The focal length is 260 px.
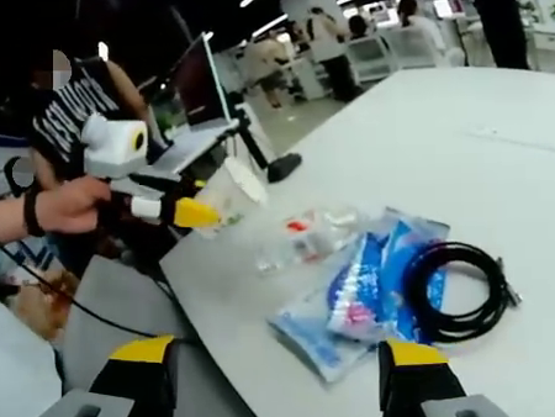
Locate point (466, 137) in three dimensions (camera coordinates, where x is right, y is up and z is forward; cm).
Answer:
(36.6, 14.1, 39.7)

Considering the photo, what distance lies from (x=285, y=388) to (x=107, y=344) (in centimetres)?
22.7

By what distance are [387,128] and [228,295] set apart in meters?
0.499

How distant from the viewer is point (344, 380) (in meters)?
0.201

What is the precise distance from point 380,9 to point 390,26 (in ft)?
0.922

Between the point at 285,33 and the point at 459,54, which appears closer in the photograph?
the point at 459,54

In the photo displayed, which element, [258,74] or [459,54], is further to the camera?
[258,74]

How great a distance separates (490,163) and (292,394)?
43.3 centimetres

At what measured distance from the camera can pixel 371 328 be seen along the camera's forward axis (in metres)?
0.200

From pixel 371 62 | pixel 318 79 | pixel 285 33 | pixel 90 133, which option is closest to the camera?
pixel 90 133

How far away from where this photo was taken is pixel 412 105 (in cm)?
61.1

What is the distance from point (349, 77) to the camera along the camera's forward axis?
9.177 feet

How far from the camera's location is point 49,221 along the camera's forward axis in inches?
9.17

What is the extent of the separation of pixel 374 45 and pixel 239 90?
3058mm

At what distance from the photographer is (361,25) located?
2.004 metres

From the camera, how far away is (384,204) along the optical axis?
1.214 ft

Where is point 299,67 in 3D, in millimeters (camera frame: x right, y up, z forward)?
(341, 2173, 3605)

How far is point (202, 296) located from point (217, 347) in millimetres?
110

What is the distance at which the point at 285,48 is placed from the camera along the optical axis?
3819 mm

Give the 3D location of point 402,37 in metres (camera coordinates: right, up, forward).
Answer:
(1.115, 1.526, 1.769)

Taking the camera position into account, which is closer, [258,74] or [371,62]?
[371,62]

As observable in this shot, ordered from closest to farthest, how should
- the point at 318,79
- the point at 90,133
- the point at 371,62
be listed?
the point at 90,133, the point at 371,62, the point at 318,79

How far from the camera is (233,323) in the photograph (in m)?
0.320
